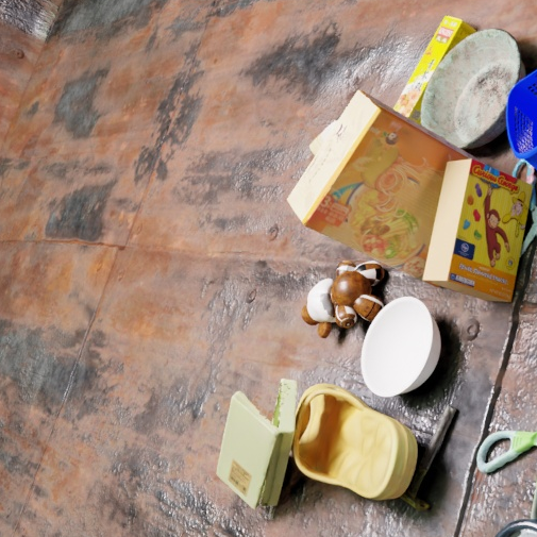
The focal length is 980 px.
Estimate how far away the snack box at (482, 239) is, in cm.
100.5
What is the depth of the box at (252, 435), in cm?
109.6
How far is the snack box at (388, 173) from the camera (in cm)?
105.5
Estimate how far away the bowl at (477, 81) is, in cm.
114.2
